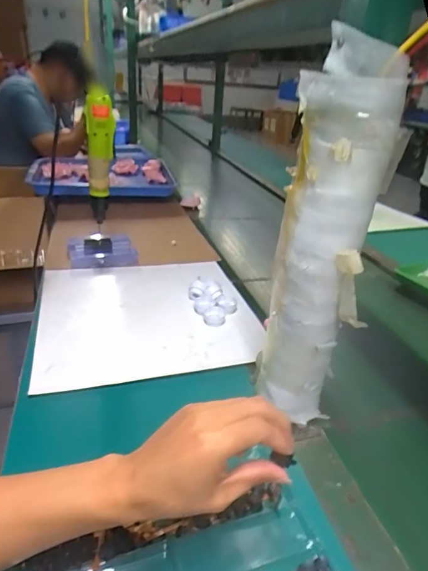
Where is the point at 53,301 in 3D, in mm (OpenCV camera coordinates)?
(-286, 29, 729)

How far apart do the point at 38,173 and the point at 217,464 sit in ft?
3.787

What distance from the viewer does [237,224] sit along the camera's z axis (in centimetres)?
116.2

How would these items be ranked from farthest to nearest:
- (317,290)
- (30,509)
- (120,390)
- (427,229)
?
1. (427,229)
2. (120,390)
3. (317,290)
4. (30,509)

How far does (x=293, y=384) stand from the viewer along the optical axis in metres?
0.457

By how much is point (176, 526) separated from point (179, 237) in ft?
2.510

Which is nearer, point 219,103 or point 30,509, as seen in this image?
point 30,509

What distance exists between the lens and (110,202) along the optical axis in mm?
1157

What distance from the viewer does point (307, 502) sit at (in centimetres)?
39.5

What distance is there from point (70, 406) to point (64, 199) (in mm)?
754

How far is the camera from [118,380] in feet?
1.769

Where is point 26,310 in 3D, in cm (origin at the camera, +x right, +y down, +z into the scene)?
(-56.1, 7.6, 122.6)

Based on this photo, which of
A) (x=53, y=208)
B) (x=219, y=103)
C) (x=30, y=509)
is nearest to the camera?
(x=30, y=509)

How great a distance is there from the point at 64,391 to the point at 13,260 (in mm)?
690

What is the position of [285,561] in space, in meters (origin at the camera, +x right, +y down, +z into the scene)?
(0.061, 0.238, 0.347)

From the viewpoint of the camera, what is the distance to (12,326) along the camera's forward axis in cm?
127.0

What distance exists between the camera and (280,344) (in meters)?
0.449

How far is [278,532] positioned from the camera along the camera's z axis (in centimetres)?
37.1

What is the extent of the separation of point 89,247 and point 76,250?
2.8cm

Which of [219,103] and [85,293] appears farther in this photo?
[219,103]

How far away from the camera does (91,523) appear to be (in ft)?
0.937

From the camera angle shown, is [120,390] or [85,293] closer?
[120,390]

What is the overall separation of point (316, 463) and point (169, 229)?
760 mm
